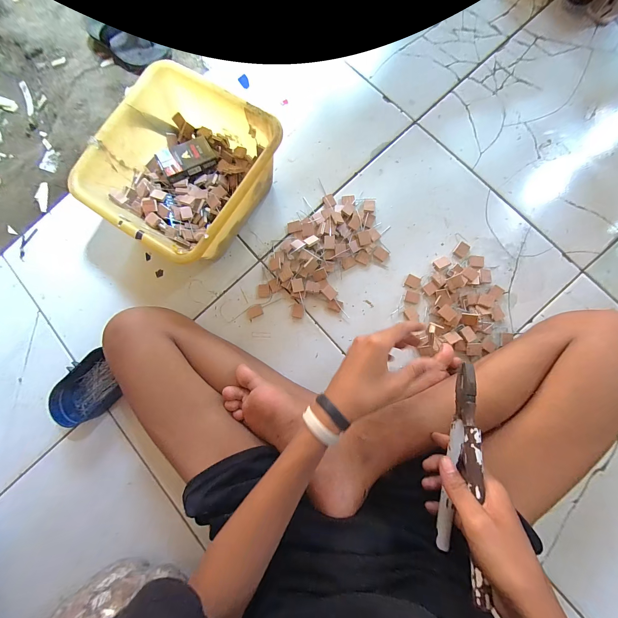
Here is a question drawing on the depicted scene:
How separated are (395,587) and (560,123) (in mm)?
756

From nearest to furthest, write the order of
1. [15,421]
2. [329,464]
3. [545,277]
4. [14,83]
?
1. [329,464]
2. [545,277]
3. [15,421]
4. [14,83]

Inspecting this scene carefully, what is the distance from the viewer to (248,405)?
0.391 metres

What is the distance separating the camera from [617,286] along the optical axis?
1.500 ft

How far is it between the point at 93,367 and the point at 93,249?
23.6cm

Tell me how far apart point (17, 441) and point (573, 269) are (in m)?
1.147

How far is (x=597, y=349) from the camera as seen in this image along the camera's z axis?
0.342 meters

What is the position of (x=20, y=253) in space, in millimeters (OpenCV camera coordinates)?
(-587, -112, 552)

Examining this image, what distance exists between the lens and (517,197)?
1.599 feet

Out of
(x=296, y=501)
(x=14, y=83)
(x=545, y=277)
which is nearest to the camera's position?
(x=296, y=501)

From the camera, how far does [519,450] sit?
34.5 cm

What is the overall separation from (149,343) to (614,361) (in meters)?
0.611

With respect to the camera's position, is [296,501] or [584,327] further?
[584,327]

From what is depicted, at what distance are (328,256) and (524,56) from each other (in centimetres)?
53.8

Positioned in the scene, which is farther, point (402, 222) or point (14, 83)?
point (14, 83)

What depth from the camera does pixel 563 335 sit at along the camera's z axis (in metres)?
0.365

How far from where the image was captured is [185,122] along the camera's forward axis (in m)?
0.509

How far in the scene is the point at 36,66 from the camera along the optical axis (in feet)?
2.526

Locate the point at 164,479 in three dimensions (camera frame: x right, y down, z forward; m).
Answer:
(-0.261, 0.308, 0.490)

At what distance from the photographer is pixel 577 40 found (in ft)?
1.672

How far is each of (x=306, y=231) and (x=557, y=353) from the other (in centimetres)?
41.1

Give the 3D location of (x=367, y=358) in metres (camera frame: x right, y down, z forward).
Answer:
(0.067, 0.057, 0.311)

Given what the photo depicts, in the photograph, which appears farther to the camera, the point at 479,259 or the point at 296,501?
the point at 479,259
